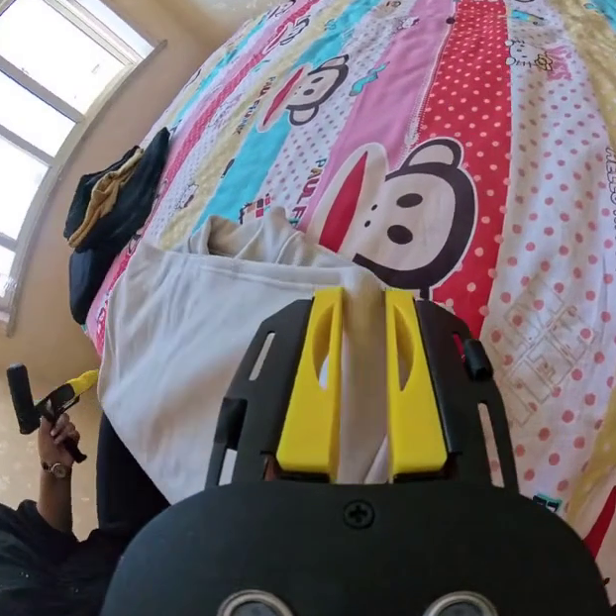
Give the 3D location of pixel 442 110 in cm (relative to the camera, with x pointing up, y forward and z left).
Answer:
(22.7, 24.2, -14.3)

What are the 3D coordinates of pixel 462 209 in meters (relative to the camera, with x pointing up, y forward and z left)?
(0.085, 0.203, -0.129)

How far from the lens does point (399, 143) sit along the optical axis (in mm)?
263

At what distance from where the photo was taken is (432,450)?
0.06m

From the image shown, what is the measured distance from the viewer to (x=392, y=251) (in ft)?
0.76

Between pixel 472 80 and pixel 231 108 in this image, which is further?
pixel 231 108

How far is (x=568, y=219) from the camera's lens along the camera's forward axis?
147mm

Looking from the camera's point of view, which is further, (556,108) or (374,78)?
(374,78)

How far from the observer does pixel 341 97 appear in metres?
0.35

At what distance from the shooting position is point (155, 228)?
547mm

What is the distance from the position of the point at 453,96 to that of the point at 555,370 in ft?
1.02

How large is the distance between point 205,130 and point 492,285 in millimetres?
714

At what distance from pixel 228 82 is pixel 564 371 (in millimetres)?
1010

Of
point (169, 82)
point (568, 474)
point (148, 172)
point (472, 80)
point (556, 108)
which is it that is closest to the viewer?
point (568, 474)

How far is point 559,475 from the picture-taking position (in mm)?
110

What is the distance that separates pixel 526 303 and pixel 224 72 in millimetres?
1140

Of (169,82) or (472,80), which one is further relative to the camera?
(169,82)

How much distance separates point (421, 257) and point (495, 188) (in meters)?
0.09

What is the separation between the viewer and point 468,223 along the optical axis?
19.6 centimetres

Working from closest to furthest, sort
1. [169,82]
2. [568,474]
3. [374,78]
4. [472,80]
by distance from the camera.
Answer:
[568,474] → [472,80] → [374,78] → [169,82]

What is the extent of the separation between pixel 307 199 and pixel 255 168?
0.15 meters

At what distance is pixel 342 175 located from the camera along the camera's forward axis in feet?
0.97

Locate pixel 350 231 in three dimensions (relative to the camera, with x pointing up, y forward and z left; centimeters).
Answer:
(7.6, 26.6, -4.0)
